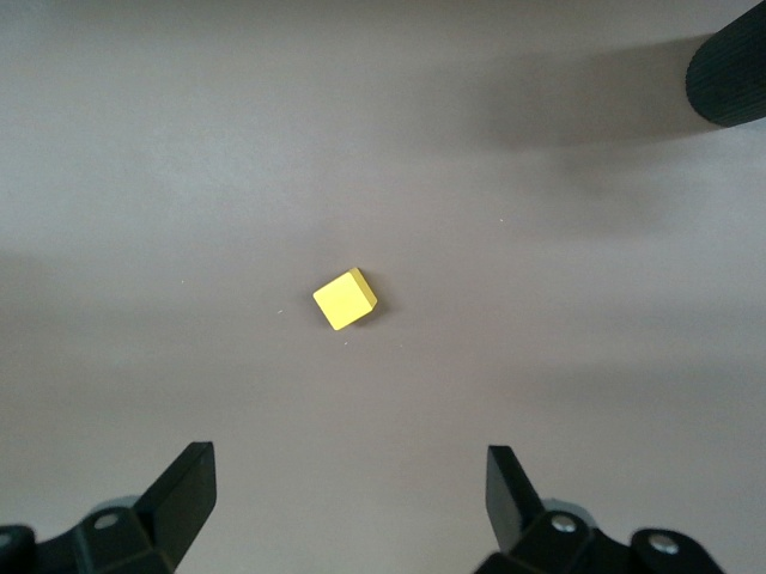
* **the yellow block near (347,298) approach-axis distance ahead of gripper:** 0.34 m
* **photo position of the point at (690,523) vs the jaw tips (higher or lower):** Lower
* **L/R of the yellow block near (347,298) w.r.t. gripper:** Left
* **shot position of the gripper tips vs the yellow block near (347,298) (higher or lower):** Lower
